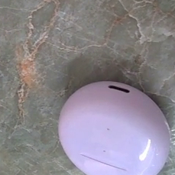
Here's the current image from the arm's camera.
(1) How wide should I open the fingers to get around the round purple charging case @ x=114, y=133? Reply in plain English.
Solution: Something like 4.8 cm.
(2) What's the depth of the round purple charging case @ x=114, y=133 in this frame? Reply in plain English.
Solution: 11.7 cm or so.
